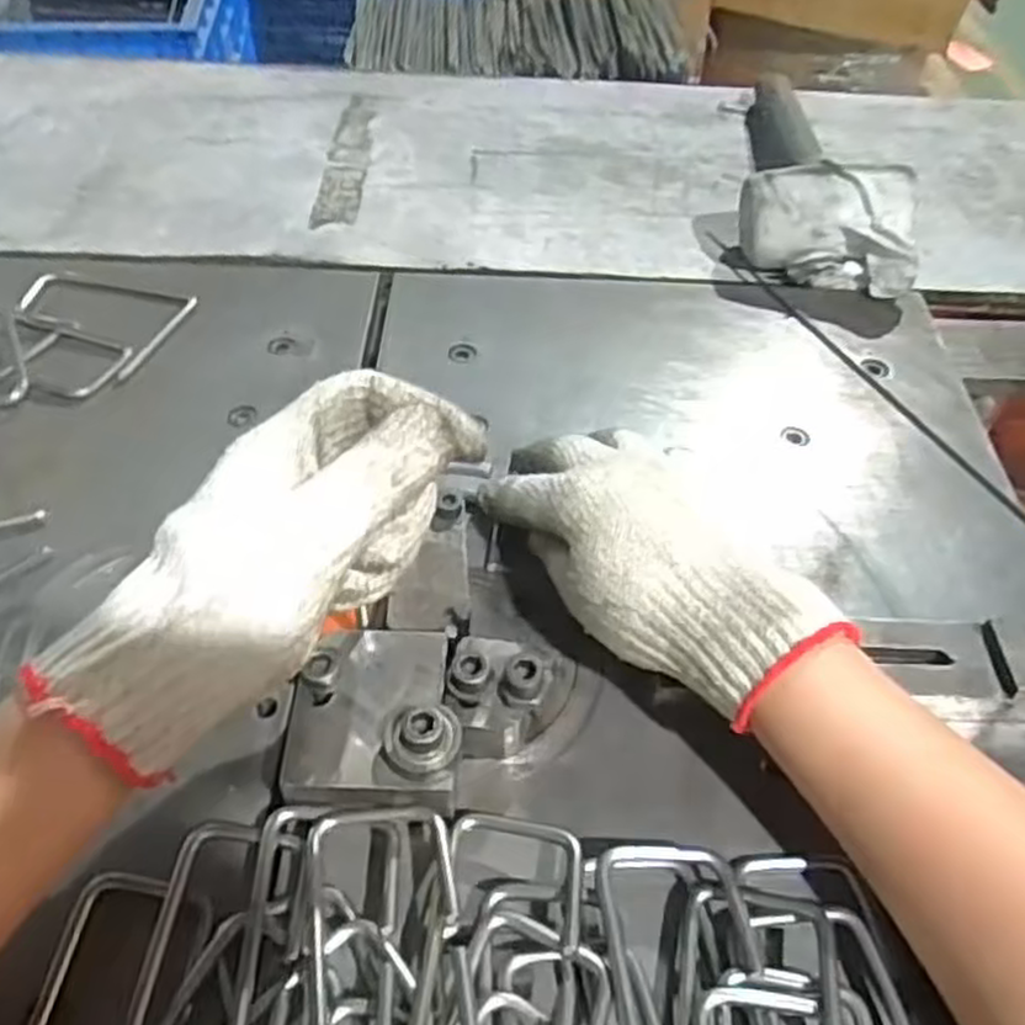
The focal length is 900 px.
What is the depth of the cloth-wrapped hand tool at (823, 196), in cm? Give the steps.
Edges: (785, 78), (787, 277)
Physical size across the line of sight ≈ 14.9 cm
Apparent size = √((787 - 785)² + (277 - 78)²) = 199 px
Depth = focal length × physical size / apparent size = 900 × 14.9 / 199 = 67.4 cm
